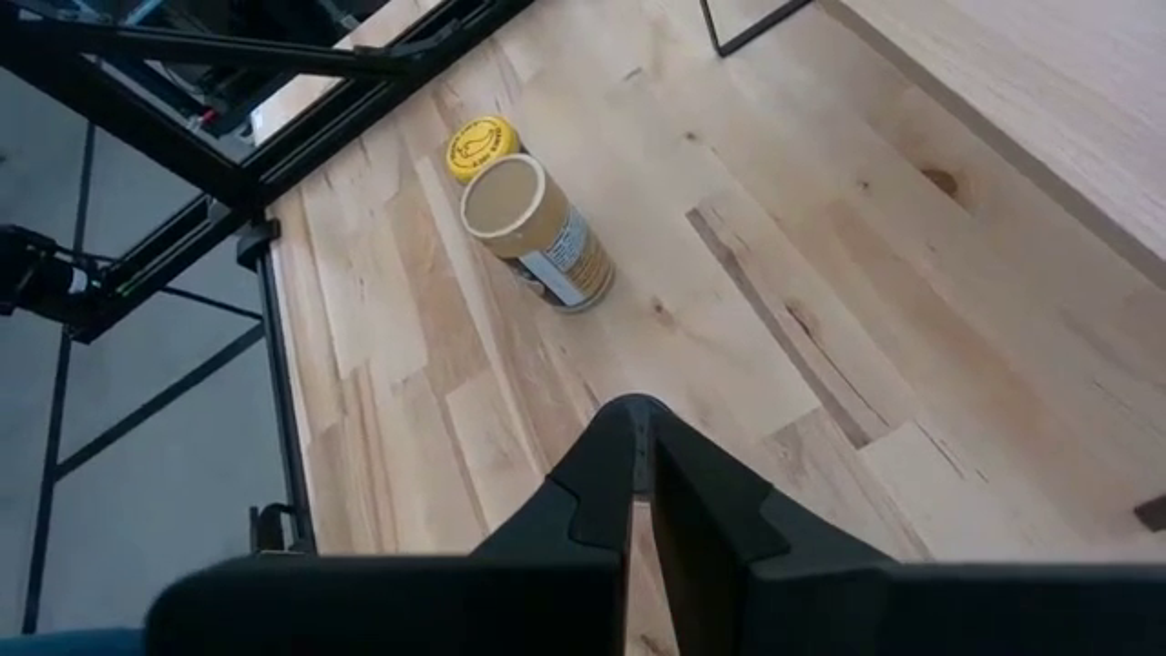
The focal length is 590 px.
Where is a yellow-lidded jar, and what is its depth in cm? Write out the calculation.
Location: (483, 143)
Edges: (446, 164), (511, 128)
Apparent size = sqrt((511 - 446)**2 + (164 - 128)**2) = 74 px
Actual size ~ 4.8 cm
Distance = focal length * actual size / apparent size = 590 * 4.8 / 74 = 38.3 cm
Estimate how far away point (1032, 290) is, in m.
0.314
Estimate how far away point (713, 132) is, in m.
0.441
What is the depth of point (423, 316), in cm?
49.0
